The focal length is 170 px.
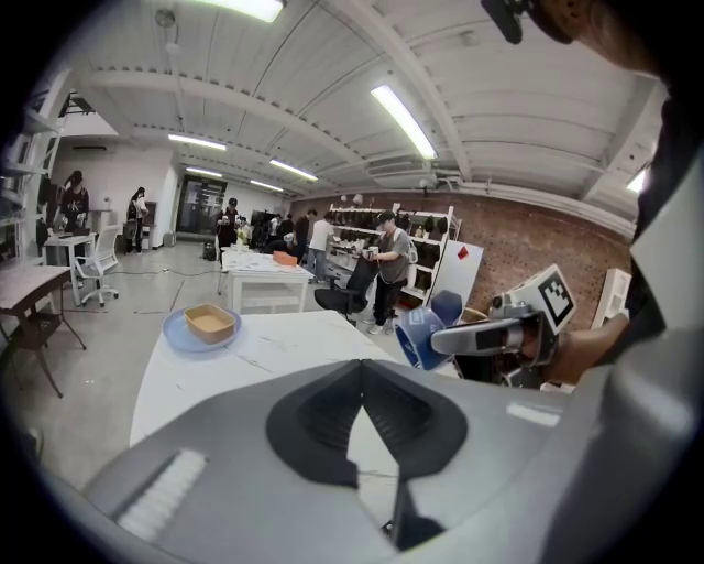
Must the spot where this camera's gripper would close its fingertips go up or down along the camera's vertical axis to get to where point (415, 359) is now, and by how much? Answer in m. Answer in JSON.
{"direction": "down", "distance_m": 0.067}

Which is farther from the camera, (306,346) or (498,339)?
(306,346)

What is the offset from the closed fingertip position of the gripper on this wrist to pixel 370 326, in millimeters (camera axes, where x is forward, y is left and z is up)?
(2284, -220, -644)

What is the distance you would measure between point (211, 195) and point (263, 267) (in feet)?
18.53

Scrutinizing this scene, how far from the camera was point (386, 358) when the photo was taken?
0.54m

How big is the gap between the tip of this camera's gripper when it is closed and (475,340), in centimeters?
12.4

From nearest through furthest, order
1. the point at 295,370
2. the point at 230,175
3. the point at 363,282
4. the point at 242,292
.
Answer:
the point at 295,370
the point at 242,292
the point at 363,282
the point at 230,175

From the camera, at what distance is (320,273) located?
3.76 m

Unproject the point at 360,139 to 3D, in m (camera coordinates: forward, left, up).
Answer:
(2.352, -0.095, 2.405)

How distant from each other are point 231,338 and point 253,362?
0.332ft

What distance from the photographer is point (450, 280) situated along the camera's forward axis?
216.3 centimetres

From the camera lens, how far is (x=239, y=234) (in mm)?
2031

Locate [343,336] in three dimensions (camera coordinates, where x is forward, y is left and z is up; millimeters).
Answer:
(627, 43, -223)

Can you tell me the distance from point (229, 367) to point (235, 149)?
4.80 meters

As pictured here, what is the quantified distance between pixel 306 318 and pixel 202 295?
2.25 m

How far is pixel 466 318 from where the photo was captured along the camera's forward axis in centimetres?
245.9

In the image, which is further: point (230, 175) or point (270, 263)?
point (230, 175)

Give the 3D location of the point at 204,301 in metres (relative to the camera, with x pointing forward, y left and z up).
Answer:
(1.752, 2.001, -0.290)

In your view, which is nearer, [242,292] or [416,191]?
[242,292]

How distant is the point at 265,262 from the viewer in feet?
4.32

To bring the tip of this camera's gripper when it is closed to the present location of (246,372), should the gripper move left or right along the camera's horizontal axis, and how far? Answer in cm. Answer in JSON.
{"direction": "left", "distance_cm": 27.3}

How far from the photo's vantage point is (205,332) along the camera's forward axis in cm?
35.0

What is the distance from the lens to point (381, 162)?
112.64 inches

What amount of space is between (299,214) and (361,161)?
11.053 ft

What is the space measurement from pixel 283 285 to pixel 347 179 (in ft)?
12.85

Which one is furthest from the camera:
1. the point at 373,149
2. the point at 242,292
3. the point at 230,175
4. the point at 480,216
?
the point at 230,175

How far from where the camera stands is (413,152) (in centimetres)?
223.3
